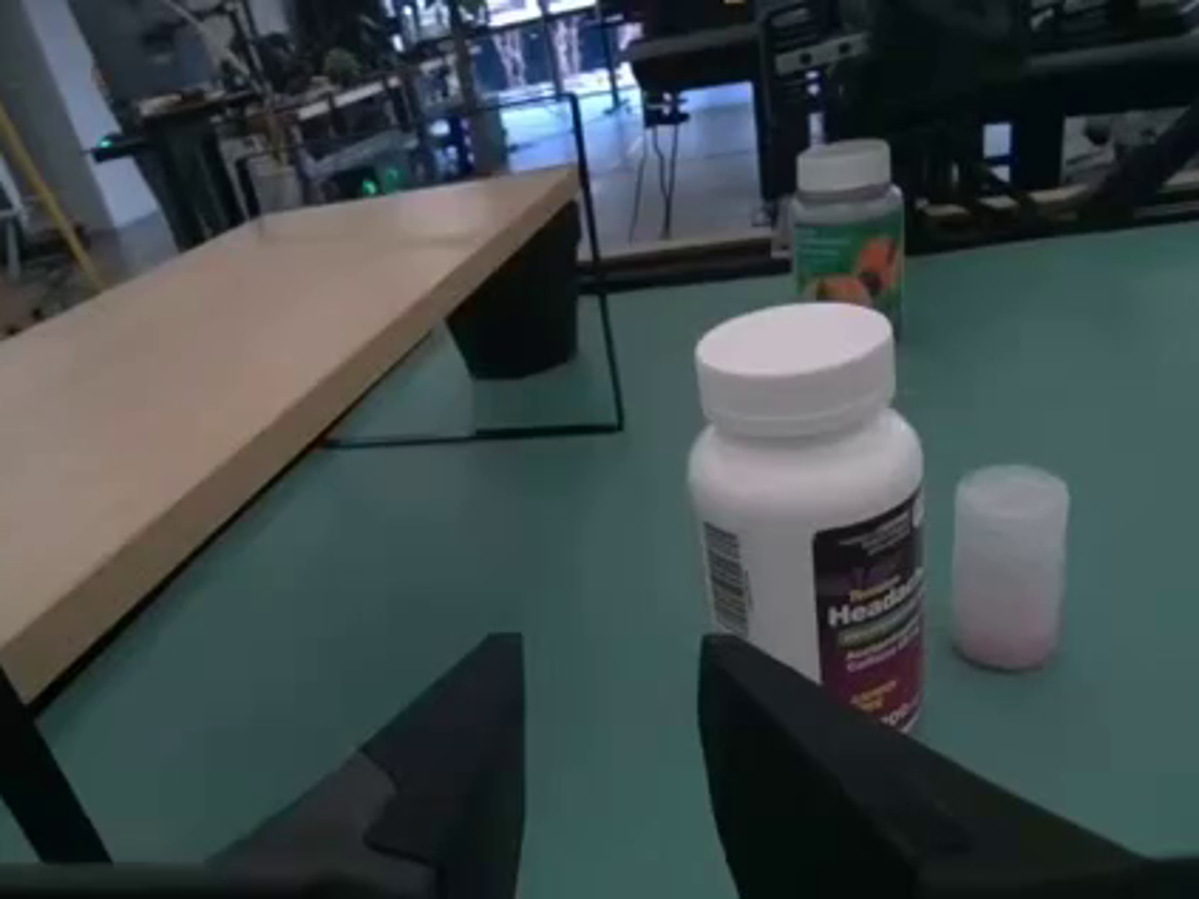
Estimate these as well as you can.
Which way sideways should the white bottle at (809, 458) move so that it sits halfway across the photo horizontally?
Answer:
Left
Looking at the gripper camera image, is the cap at (795, 364) narrower than 0.02 meters?
Answer:
No
Would the cap at (795, 364) need to be nudged right or left to be horizontally centred in the image?
Answer:
Left
